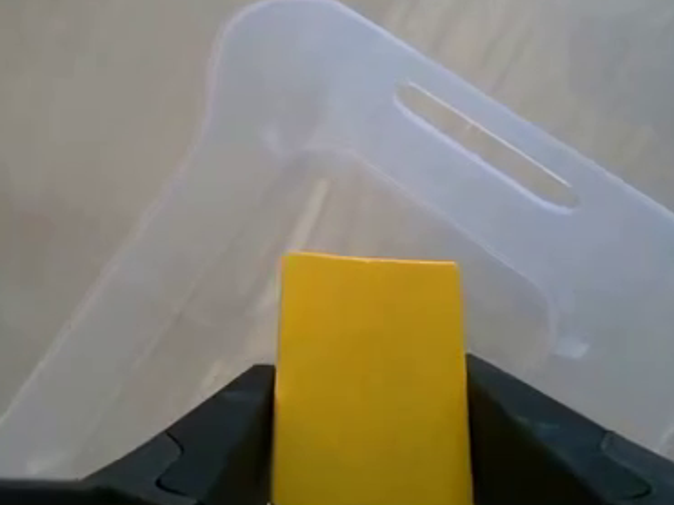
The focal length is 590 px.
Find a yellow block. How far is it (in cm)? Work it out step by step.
Pixel: (373, 453)
Opposite edges: (277, 381), (464, 385)
Size in the image = √((464 − 277)² + (385 − 381)²) = 187 px
Actual size ≈ 2.9 cm
Distance from the camera = focal length × actual size / size in the image = 590 × 2.9 / 187 = 9.1 cm
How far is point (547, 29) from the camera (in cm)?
21.3
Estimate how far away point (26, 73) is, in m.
0.240
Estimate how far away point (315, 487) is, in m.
0.086
